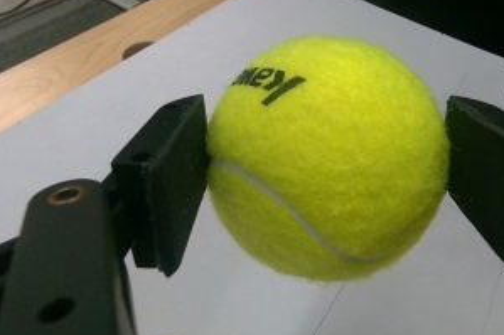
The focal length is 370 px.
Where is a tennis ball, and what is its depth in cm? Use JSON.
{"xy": [327, 140], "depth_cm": 6.7}
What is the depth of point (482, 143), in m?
0.085
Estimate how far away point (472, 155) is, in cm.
8.8
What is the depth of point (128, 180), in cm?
7.2
